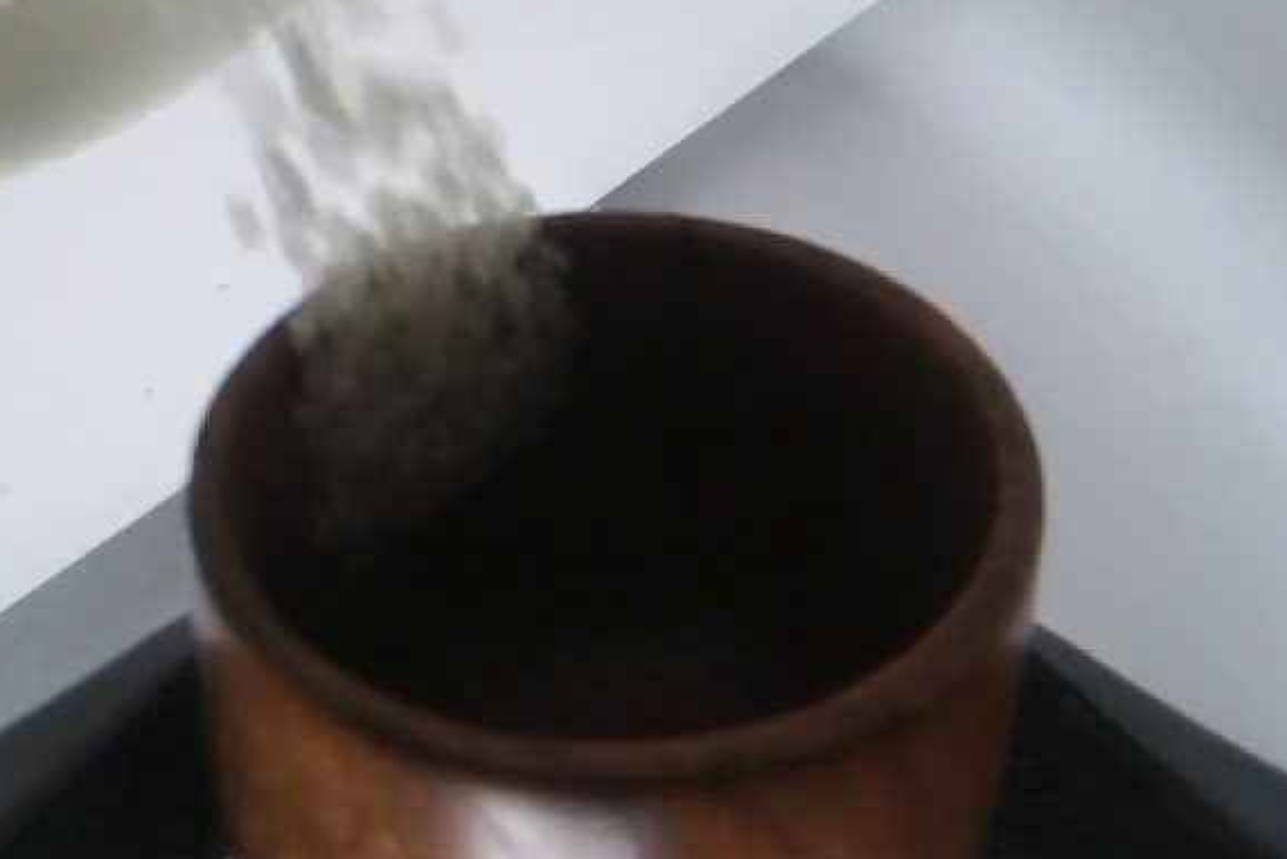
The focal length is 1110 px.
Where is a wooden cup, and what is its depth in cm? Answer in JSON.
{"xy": [602, 785], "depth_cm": 6.7}
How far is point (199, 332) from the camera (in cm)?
33.4
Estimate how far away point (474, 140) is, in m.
0.329
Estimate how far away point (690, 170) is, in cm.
47.0
